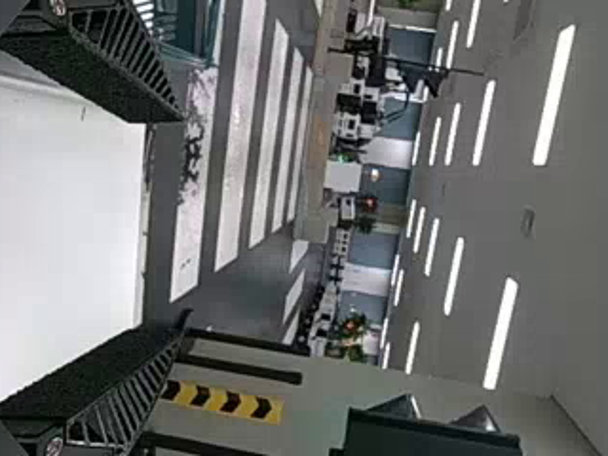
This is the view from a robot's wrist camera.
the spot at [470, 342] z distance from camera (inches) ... 200
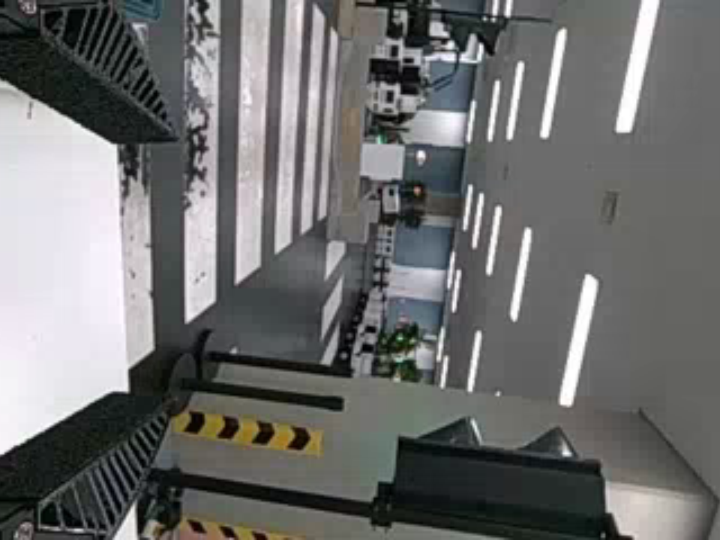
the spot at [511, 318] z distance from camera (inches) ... 264
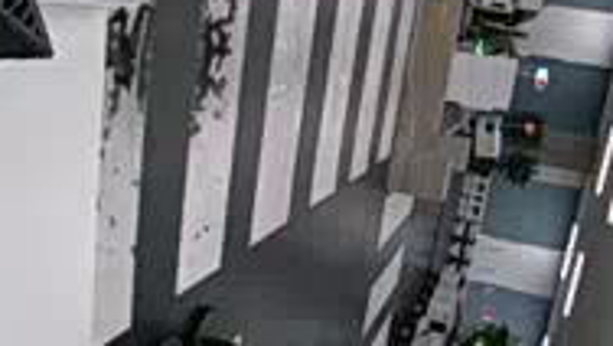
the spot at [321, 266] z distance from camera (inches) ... 192
